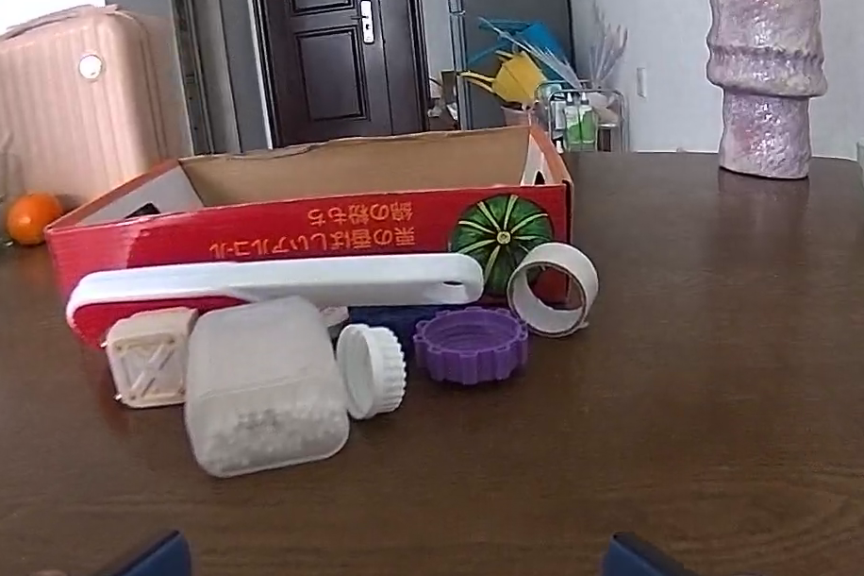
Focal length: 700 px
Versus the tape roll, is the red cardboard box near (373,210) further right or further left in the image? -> Left.
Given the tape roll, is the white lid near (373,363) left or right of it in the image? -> Left.
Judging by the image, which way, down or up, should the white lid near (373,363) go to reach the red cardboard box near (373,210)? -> Up.
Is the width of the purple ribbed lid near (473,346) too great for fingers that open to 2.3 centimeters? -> Yes.
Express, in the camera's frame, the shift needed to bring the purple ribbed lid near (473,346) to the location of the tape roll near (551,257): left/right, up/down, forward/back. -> Right by 4.3 centimeters, up by 4.6 centimeters and forward by 3.3 centimeters.
